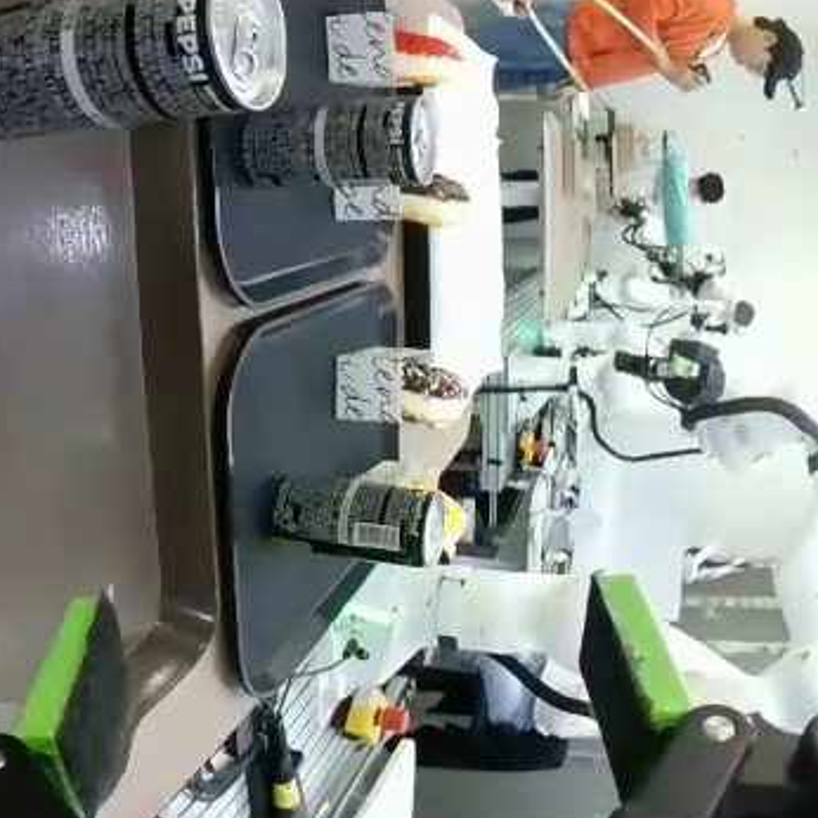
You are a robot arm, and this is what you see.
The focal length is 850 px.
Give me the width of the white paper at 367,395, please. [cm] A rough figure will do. ~5 cm
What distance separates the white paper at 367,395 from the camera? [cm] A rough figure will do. ~69 cm
